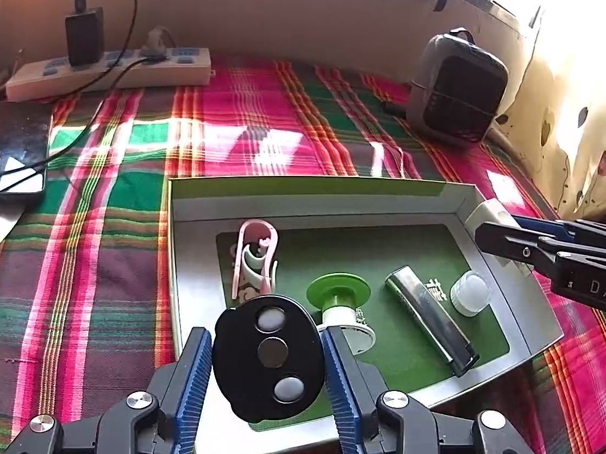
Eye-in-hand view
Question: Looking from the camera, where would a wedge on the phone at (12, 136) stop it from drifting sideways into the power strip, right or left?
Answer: right

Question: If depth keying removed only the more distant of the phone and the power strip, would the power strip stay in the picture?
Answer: no

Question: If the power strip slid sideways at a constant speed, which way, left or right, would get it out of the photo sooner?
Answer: left

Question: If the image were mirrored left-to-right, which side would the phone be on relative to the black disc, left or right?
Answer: right

